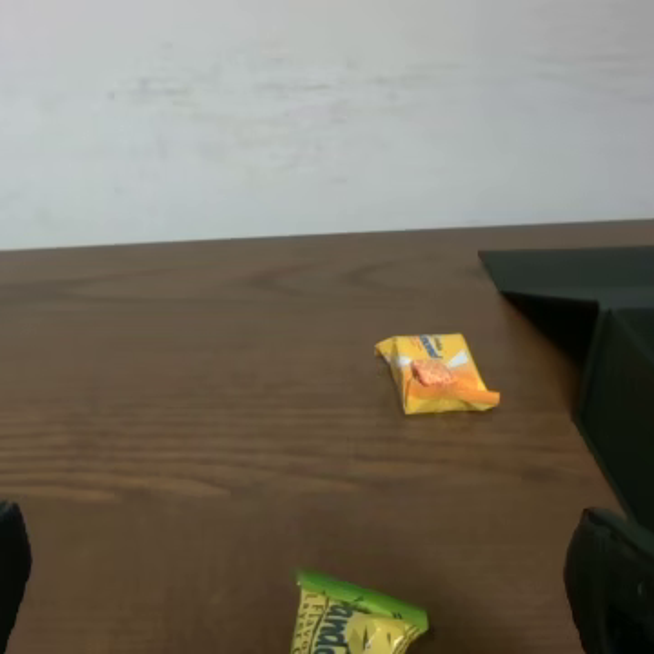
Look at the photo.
The green packet at (355, 620): left or right of the hand?
right

find the forward offset of the green packet at (355, 620) from the fingertips along the gripper's axis
Use mm. Digits only.
78

How far forward until the jaws are level with the yellow biscuit packet at (431, 364), in mm? Digits only.
252

Is the yellow biscuit packet at (431, 364) left or right of the gripper, and by how much, in mm? Digits only. Count right as positive.
87

Estimate the vertical offset, in the gripper frame, from the end-effector axis to the green packet at (355, 620). Use mm. Digits only. Use signs: + is down.
122

